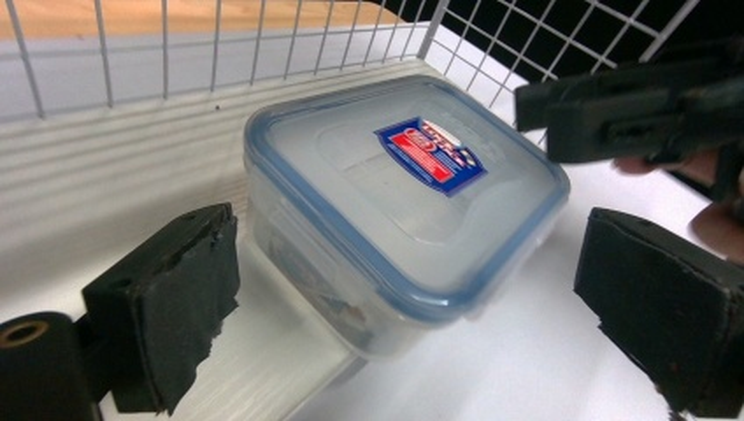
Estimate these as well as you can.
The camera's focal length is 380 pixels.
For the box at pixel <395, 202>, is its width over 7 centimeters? yep
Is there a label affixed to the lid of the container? Yes, there is a label affixed to the lid.
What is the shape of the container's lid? The lid is rectangular with rounded corners.
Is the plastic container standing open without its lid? No, it is closed.
